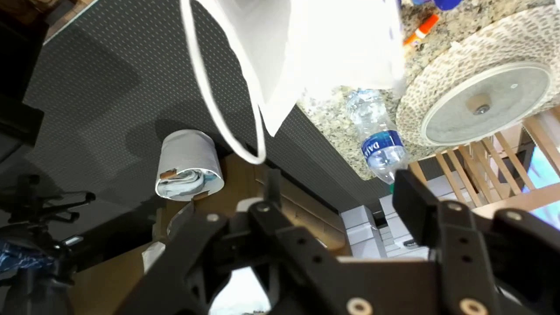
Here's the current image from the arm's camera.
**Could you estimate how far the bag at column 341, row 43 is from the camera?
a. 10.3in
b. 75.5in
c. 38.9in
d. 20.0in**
a

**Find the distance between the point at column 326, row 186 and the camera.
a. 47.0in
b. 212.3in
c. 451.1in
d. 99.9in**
d

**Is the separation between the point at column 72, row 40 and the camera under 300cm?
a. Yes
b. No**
a

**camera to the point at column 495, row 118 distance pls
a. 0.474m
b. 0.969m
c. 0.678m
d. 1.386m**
c

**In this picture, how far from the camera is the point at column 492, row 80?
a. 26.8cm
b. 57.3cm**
b

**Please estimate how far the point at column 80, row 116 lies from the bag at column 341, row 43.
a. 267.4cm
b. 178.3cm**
b

